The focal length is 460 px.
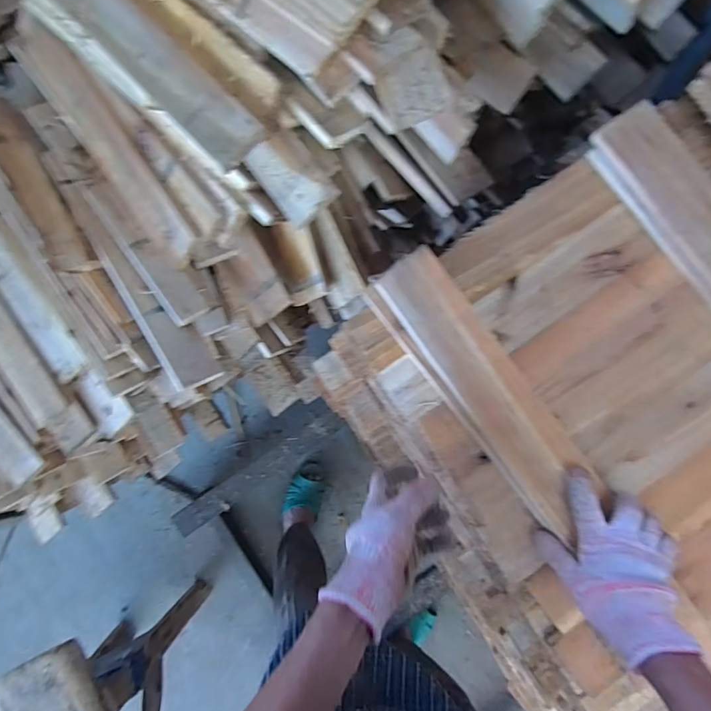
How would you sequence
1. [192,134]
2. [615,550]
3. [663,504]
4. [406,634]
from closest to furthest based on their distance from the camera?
[615,550]
[663,504]
[192,134]
[406,634]

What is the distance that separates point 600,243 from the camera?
58.2 centimetres

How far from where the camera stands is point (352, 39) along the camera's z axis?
0.53 m

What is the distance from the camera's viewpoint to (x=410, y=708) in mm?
608

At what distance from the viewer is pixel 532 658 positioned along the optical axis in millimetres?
616

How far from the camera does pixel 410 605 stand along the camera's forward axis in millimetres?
1033

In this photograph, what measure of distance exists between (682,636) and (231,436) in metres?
1.02

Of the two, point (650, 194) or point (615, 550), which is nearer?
point (615, 550)

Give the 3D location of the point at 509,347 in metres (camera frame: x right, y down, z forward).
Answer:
(0.182, -0.008, 0.555)

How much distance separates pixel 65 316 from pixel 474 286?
0.69 m

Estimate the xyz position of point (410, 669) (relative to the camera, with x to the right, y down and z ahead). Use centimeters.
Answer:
(8.2, 47.6, 66.6)

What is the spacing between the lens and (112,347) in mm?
755

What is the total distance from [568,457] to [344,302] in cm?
41.8

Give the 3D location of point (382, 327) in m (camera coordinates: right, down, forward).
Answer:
(0.031, -0.032, 0.554)

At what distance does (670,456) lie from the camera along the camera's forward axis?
0.54 m

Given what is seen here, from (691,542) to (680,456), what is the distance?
0.313 feet

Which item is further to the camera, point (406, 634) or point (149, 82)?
point (406, 634)

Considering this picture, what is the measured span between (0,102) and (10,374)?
1.639ft

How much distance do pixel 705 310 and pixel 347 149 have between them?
0.56 metres

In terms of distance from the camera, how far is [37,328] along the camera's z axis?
0.81 meters

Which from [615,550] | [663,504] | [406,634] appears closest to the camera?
[615,550]

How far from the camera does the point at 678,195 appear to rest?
566 millimetres

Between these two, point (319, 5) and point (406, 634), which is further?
point (406, 634)
